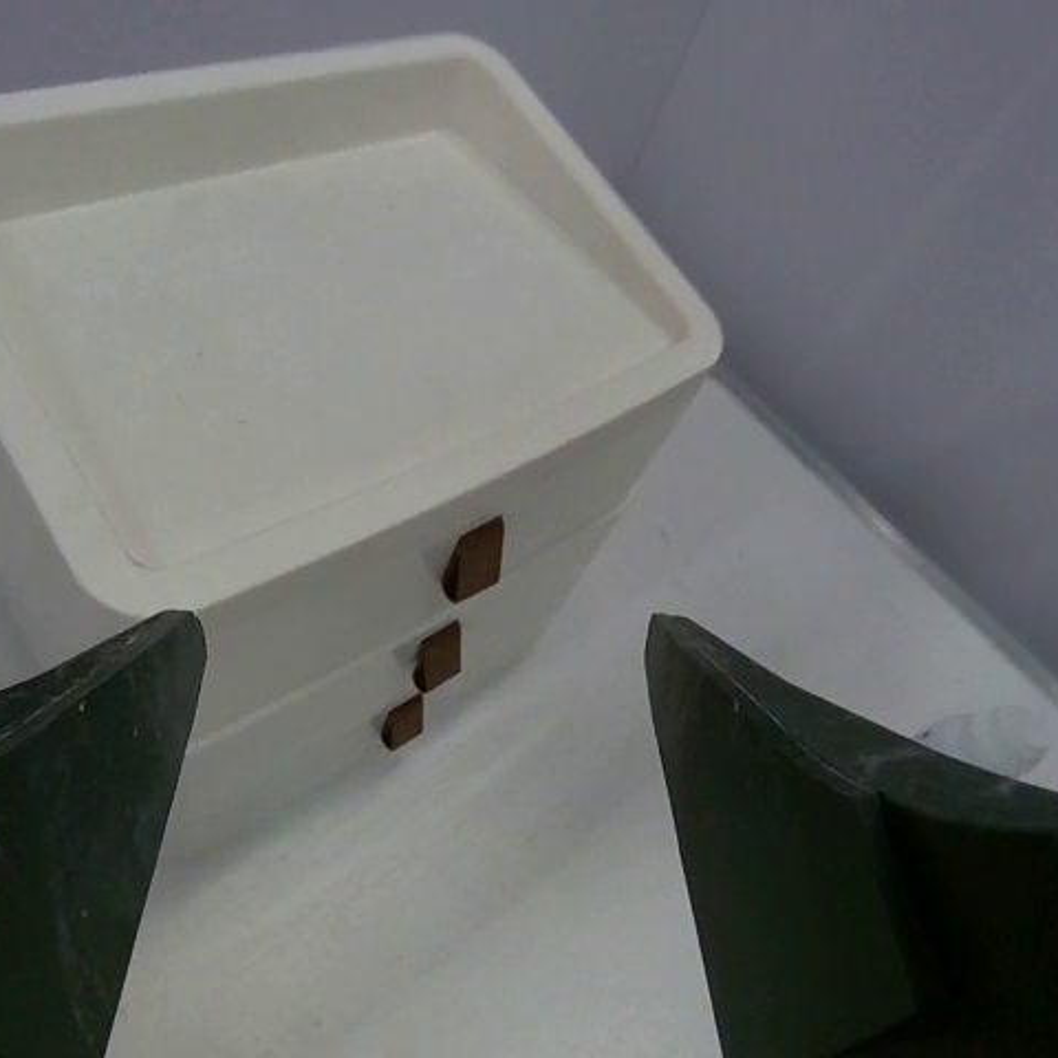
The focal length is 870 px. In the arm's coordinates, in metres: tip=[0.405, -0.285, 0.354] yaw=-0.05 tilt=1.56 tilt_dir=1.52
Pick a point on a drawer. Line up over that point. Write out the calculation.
Drawer: pixel (263, 761)
Where the gripper would land: (266, 1001)
Error right in the picture: about -0.019 m
Error up in the picture: about 0.075 m
Picture right, in the arm's axes = (cos(yaw), sin(yaw)) = (cos(-0.05), sin(-0.05)) = (0.999, -0.050)
Picture up, in the arm's axes = (-sin(yaw), cos(yaw)) = (0.050, 0.999)
Move = error right * picture right + error up * picture up = -0.019 * (0.999, -0.050) + 0.075 * (0.050, 0.999) = (-0.015, 0.076) m
Target = tip + move = (0.405, -0.285) + (-0.015, 0.076) = (0.390, -0.209) m
Length of the move = sqrt((-0.015)^2 + 0.076^2) = 0.077 m
Already lined up (within 0.02 m)? 0.077 >= 0.02, so no
